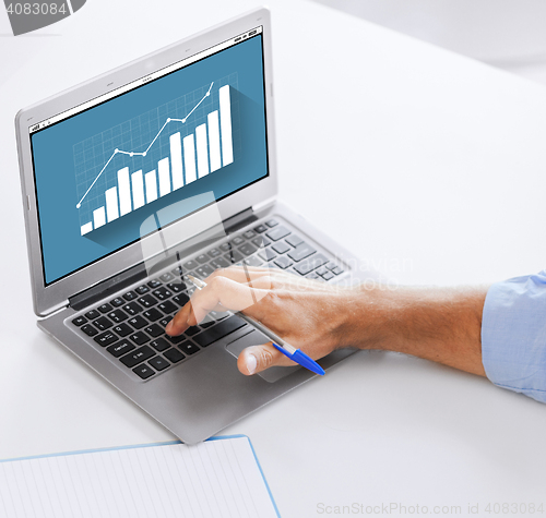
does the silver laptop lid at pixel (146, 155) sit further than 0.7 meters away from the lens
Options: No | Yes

Yes

